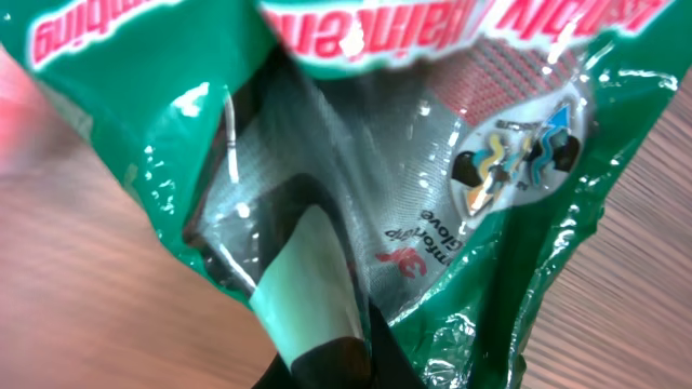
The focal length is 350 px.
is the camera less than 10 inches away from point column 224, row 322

Yep

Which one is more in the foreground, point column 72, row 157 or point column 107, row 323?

Point column 72, row 157 is closer to the camera.

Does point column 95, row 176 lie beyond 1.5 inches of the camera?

Yep

